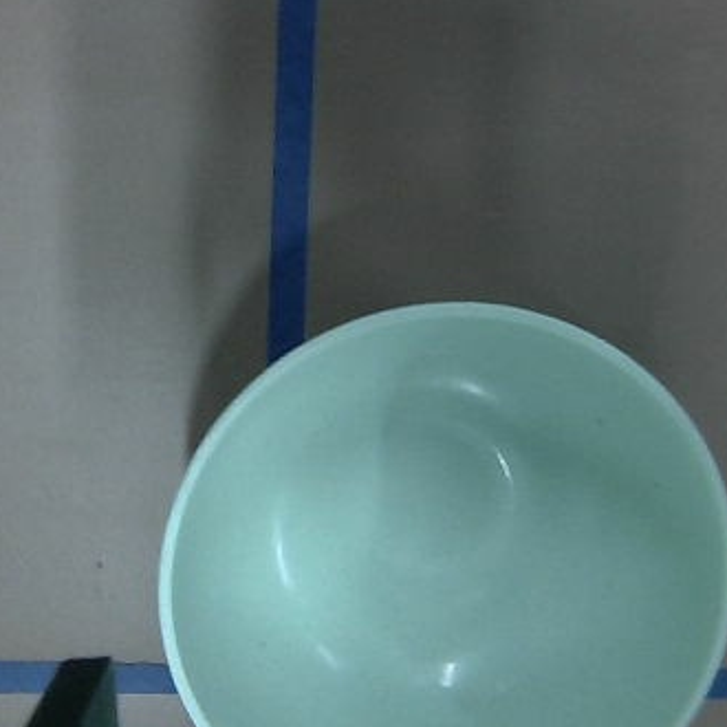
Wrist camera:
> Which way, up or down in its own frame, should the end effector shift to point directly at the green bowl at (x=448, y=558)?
Down.
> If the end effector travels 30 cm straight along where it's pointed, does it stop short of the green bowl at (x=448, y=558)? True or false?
False.
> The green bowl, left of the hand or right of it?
Right.
